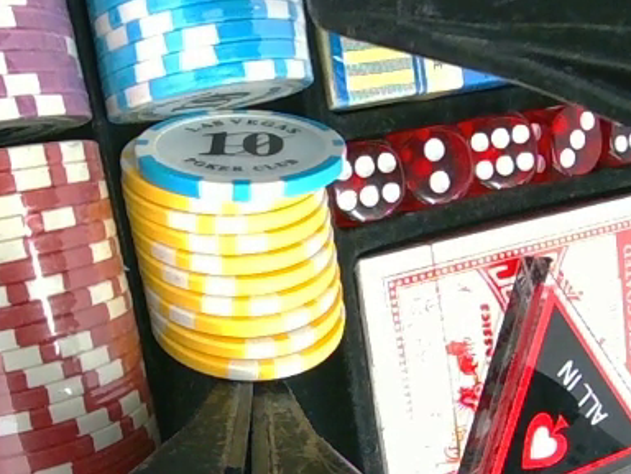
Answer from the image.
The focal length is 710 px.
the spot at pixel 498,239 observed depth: 173 mm
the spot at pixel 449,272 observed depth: 167 mm
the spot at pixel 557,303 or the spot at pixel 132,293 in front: the spot at pixel 132,293
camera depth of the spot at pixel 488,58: 84 mm
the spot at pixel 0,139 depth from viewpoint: 118 mm
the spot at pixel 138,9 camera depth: 119 mm
